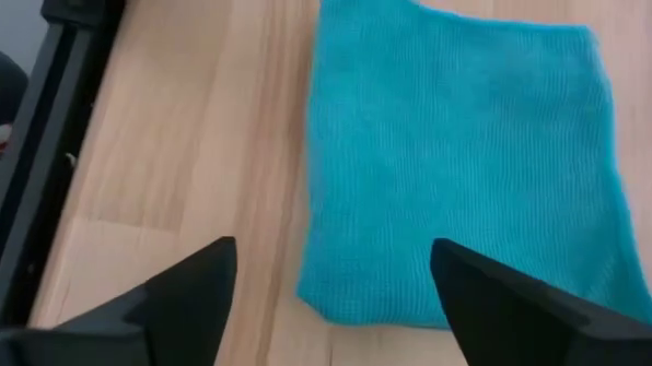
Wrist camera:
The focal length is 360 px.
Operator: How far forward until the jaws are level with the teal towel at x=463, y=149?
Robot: 6.9 centimeters
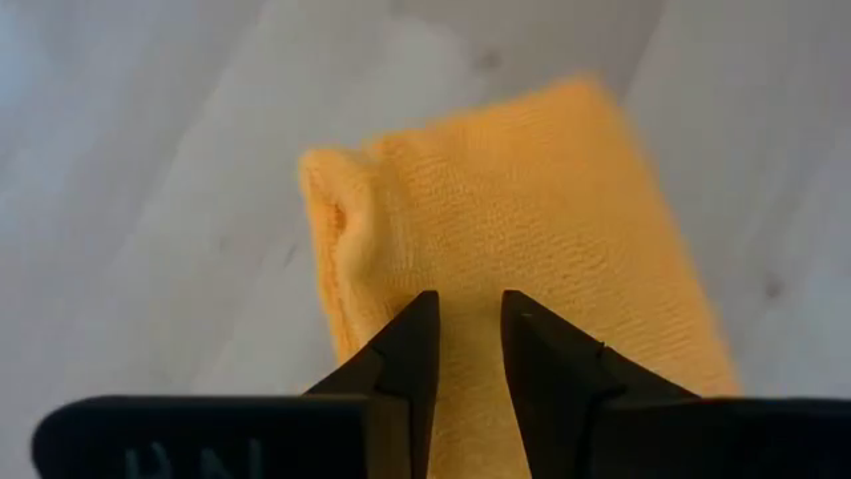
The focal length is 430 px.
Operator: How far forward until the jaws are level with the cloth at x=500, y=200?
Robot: 3.1 centimeters
